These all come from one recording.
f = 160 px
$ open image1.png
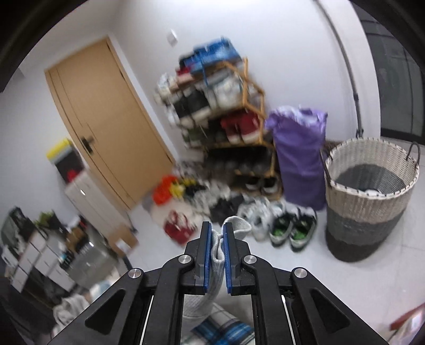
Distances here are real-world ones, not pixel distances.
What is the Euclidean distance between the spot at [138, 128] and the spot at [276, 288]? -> It's about 1.97 m.
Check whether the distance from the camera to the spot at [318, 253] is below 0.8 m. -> yes
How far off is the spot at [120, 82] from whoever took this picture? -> 1.37 m, roughly.
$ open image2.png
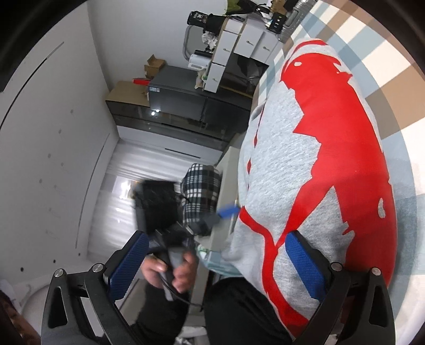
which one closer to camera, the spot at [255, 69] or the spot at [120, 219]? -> The spot at [255, 69], it seems.
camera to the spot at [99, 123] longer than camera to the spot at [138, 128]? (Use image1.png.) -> no
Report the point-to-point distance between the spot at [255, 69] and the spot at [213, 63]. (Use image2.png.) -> It's about 0.42 m.
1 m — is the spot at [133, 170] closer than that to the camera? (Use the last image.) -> no
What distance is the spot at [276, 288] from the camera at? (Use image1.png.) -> The camera is 0.05 m from the spot at [276, 288].
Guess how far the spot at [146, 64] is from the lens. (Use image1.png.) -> I'd estimate 1.18 m.
